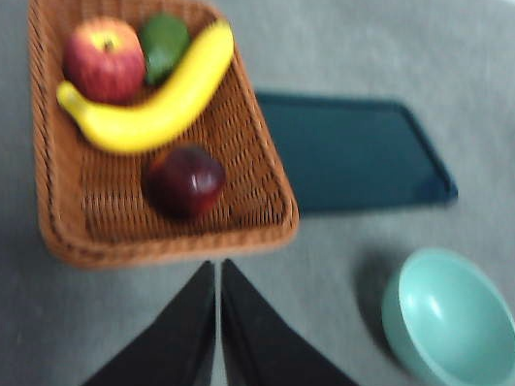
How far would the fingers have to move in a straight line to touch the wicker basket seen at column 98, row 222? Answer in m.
0.247 m

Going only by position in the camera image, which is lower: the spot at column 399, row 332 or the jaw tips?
the spot at column 399, row 332

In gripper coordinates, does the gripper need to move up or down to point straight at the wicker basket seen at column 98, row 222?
down

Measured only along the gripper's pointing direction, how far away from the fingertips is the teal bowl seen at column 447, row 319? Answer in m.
0.240 m

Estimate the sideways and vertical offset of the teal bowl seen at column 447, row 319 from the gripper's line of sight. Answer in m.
right: 0.217 m, down: 0.213 m

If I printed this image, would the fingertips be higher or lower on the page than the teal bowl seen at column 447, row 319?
higher

